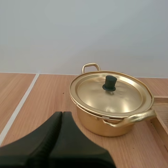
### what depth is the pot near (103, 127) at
0.250 metres

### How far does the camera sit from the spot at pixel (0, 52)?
0.446 metres

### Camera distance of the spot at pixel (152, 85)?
0.462 metres

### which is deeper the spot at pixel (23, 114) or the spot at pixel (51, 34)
the spot at pixel (51, 34)

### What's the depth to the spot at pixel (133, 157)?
0.242 metres

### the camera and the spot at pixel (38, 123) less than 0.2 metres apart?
nope

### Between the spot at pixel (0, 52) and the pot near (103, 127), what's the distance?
0.418 metres

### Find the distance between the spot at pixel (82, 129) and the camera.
0.285 metres

